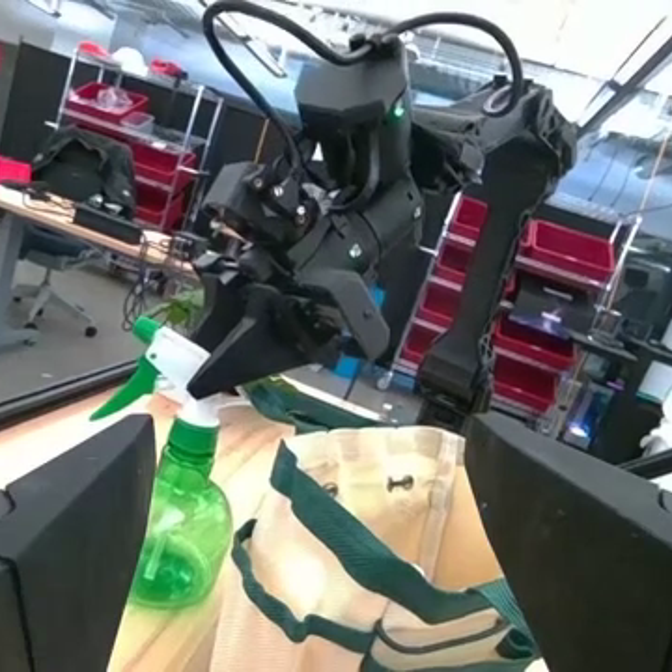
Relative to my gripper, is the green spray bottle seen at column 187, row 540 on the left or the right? left
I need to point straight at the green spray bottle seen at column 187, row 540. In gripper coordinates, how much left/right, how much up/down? 5.6 centimetres to the left, 18.4 centimetres down
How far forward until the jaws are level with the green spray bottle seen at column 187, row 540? 20.8 centimetres
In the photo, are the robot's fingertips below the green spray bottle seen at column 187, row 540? no
